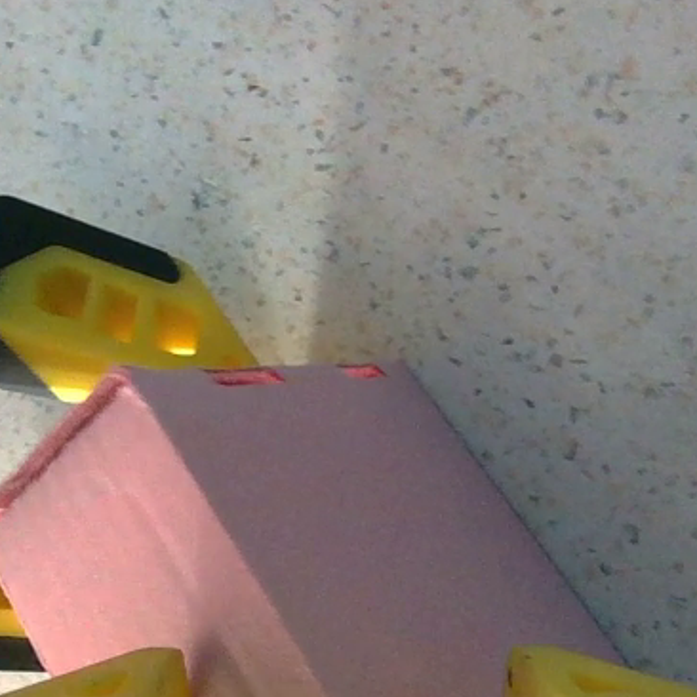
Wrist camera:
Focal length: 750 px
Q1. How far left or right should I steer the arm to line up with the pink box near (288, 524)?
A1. 0.7 cm to the left

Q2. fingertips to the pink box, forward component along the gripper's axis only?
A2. 1.5 cm

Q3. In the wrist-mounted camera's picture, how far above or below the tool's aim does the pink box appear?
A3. 1.3 cm up

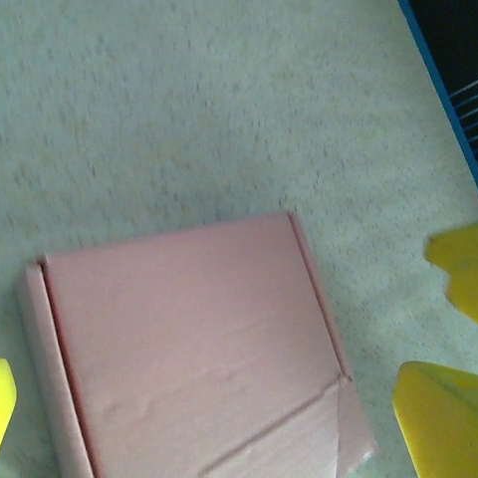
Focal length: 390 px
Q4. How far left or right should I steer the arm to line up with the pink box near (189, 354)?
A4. 0.6 cm to the left

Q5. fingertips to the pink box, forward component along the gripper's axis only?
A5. 5.9 cm

